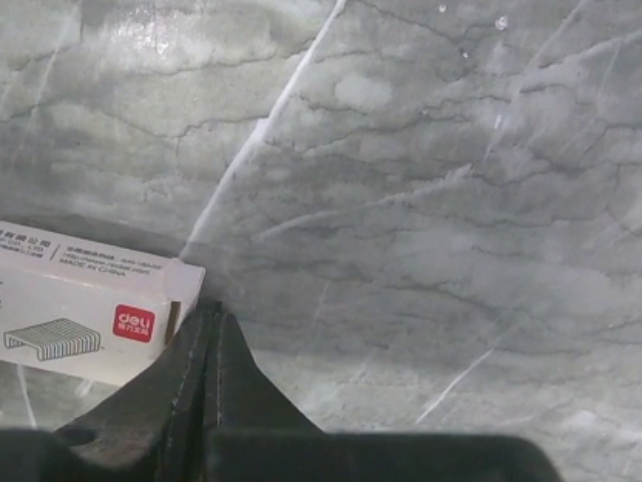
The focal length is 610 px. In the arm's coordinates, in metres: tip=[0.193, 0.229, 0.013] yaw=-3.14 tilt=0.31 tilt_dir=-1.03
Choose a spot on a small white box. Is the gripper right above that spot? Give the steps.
Small white box: pixel (33, 297)
Where the gripper would land: (214, 321)
Gap right in the picture ~ -0.036 m
Gap up in the picture ~ 0.016 m
Picture right, in the arm's axes = (cos(yaw), sin(yaw)) = (cos(-3.14), sin(-3.14)) = (-1.000, -0.002)
Picture up, in the arm's axes = (-sin(yaw), cos(yaw)) = (0.002, -1.000)
Move = gap right * picture right + gap up * picture up = -0.036 * (-1.000, -0.002) + 0.016 * (0.002, -1.000) = (0.036, -0.016) m
Goal = tip + move = (0.193, 0.229) + (0.036, -0.016) = (0.229, 0.213) m
Length of the move = sqrt(0.036**2 + (-0.016)**2) = 0.039 m
Lined up (within 0.02 m)? 0.039 >= 0.02, so no
